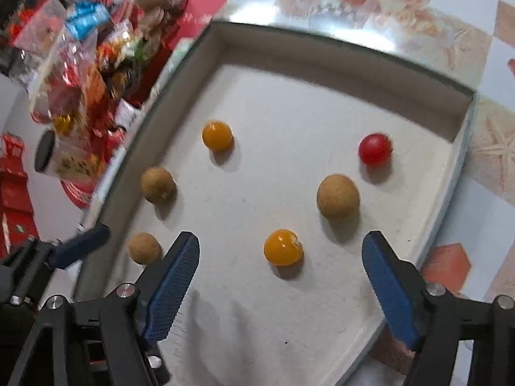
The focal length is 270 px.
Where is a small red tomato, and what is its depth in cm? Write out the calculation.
Location: (374, 147)
Opposite edges: (375, 133), (375, 165)
Apparent span = 165 - 133 = 32 px
True span: about 1.8 cm
Depth = focal length * true span / apparent span = 270 * 1.8 / 32 = 15.2 cm
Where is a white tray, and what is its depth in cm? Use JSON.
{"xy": [258, 346], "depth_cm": 14.7}
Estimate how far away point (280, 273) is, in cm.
15.7
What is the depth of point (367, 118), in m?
0.168
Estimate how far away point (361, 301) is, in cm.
13.8
